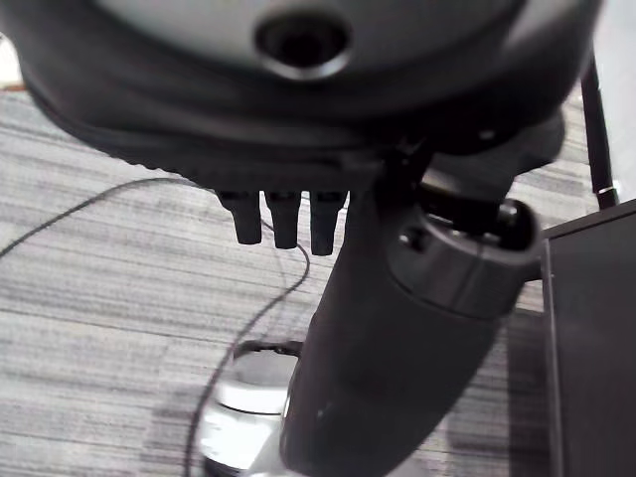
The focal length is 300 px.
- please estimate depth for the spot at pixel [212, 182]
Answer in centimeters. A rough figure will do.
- 7 cm
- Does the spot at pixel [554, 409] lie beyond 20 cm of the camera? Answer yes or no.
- yes
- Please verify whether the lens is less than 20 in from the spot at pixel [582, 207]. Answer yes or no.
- no
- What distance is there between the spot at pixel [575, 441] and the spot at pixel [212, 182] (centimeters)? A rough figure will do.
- 53 cm
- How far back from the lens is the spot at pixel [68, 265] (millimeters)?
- 516 mm
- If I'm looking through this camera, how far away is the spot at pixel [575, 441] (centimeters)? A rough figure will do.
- 37 cm
